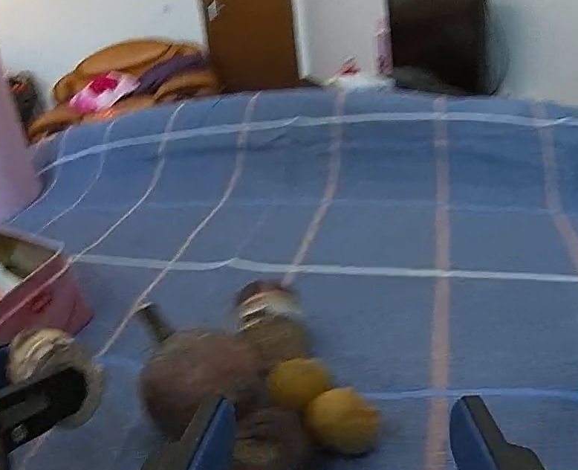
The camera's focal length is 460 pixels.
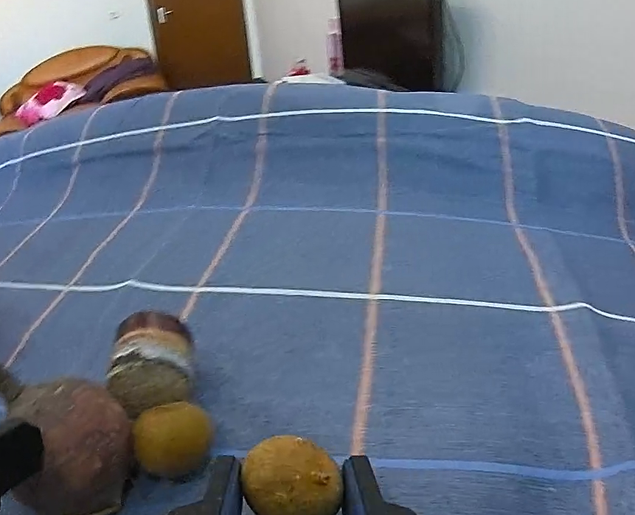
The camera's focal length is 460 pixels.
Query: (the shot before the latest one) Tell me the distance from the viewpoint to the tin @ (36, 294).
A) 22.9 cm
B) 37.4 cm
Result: A
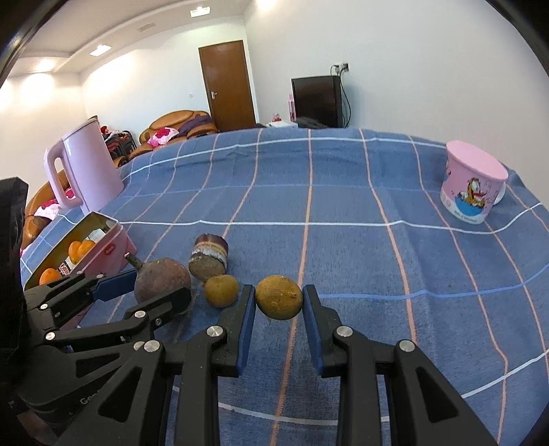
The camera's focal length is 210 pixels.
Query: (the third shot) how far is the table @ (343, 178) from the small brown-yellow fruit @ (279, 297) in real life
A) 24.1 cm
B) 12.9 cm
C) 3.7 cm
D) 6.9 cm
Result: A
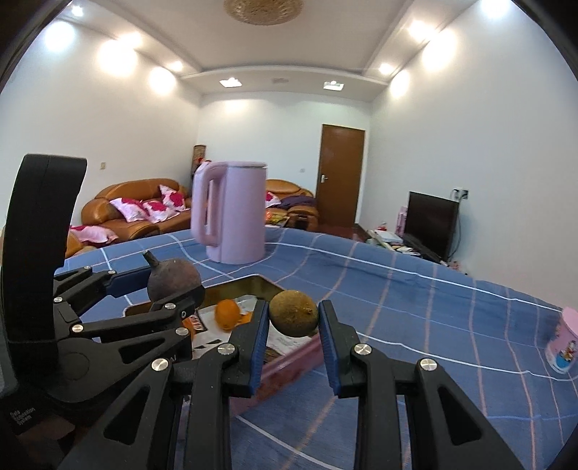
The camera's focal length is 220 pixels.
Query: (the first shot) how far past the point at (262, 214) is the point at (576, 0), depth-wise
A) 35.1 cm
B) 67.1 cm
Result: B
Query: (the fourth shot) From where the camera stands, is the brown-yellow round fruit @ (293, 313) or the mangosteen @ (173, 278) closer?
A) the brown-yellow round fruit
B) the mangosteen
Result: A
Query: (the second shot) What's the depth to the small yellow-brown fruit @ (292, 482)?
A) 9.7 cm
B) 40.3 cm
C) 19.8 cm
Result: A
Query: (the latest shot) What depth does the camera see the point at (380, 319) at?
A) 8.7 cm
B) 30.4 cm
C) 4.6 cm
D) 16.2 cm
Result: B
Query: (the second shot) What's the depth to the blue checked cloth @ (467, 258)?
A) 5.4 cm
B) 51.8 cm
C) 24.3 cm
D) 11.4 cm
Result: C
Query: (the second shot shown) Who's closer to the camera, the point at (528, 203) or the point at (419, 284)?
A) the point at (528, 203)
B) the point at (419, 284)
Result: B
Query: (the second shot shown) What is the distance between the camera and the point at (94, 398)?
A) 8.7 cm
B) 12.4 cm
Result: B
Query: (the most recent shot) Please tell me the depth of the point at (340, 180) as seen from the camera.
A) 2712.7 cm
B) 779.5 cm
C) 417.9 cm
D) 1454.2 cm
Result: C
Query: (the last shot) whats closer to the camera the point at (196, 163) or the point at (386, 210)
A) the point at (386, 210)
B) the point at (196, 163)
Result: A
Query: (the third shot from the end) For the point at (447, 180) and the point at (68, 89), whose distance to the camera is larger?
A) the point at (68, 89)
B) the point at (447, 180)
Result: A
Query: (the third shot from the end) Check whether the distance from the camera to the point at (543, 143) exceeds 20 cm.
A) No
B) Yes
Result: B
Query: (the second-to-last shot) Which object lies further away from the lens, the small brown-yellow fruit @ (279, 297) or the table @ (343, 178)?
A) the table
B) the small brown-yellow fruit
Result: A
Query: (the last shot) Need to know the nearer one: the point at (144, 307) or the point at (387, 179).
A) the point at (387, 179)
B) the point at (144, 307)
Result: B
